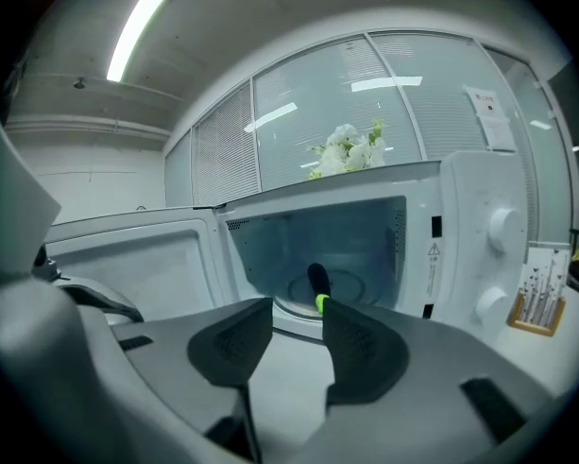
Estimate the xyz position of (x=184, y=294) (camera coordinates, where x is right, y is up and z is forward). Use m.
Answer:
(-0.179, -0.107, 0.202)

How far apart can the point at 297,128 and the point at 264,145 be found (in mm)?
276

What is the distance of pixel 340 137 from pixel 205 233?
29.2 centimetres

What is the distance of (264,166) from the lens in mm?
1000

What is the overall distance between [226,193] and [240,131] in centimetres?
57.2

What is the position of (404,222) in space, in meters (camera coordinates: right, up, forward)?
(0.130, 0.010, 0.134)

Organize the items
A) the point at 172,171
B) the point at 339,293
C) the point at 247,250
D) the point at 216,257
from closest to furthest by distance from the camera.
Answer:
the point at 216,257, the point at 339,293, the point at 247,250, the point at 172,171

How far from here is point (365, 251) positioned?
0.384 meters

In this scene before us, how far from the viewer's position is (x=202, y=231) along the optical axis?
0.735 ft

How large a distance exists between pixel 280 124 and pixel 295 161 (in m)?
0.329

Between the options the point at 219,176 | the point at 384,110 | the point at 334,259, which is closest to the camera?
the point at 334,259

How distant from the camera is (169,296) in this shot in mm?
182

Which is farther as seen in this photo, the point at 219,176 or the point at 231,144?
the point at 219,176

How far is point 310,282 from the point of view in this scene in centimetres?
31.3

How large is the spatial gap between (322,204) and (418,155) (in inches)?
33.27

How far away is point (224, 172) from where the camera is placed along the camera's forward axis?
122.3cm

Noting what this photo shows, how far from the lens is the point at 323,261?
447 mm

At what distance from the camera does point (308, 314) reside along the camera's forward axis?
22.1cm

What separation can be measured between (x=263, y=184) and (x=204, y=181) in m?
0.854

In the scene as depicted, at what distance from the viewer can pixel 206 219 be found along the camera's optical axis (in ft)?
0.755

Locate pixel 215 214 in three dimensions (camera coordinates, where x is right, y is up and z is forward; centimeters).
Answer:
(-13.6, 3.3, 24.6)

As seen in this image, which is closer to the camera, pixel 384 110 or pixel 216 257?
pixel 216 257

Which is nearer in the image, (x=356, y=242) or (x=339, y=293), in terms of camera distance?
(x=339, y=293)
